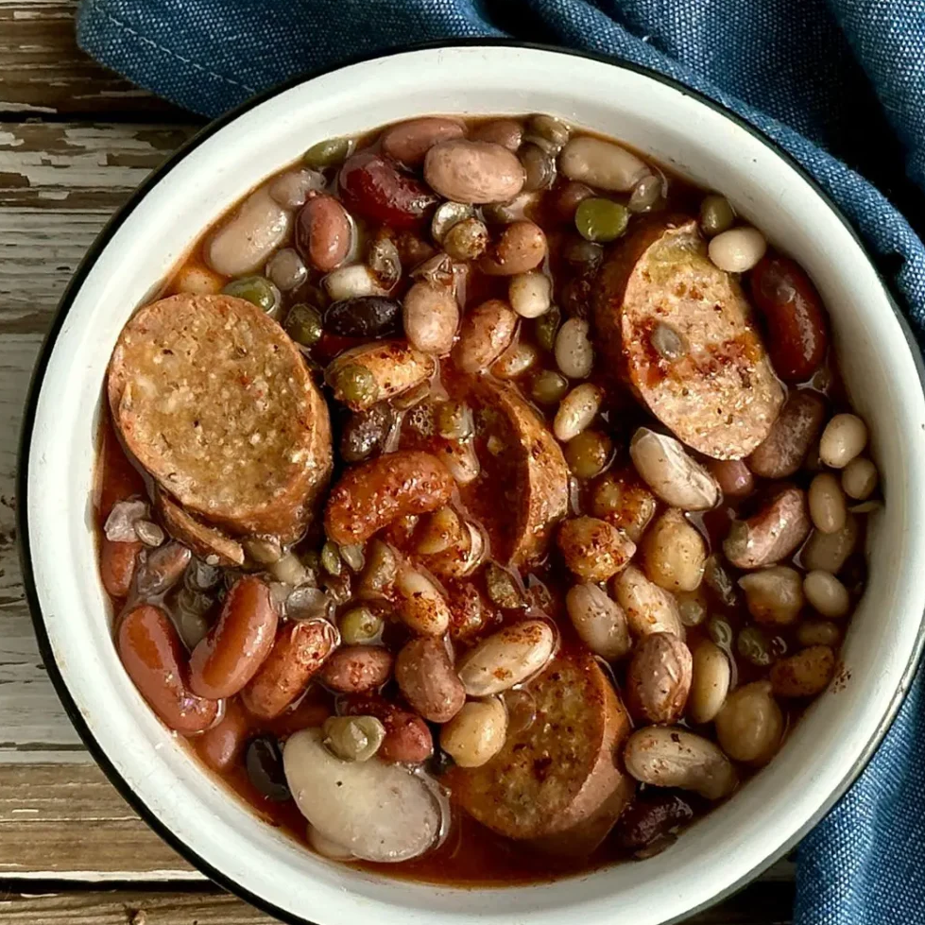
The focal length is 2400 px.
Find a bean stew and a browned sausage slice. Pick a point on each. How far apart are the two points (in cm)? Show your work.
Bean stew: at (482, 502), depth ≈ 37.2 cm
Browned sausage slice: at (223, 413), depth ≈ 36.5 cm
Offset in the image plane ≈ 4.2 cm
Depth offset = 37.2 - 36.5 = 0.7 cm
Total distance = sqrt(offset in the image plane^2 + depth offset^2) = sqrt(4.2^2 + 0.7^2) = 4.3 cm
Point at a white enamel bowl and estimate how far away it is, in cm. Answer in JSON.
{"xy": [174, 761], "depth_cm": 36.9}
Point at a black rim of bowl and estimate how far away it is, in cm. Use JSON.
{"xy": [127, 784], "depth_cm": 36.0}
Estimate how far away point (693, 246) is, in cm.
36.7
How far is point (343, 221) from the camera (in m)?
0.369
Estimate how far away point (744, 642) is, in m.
0.373
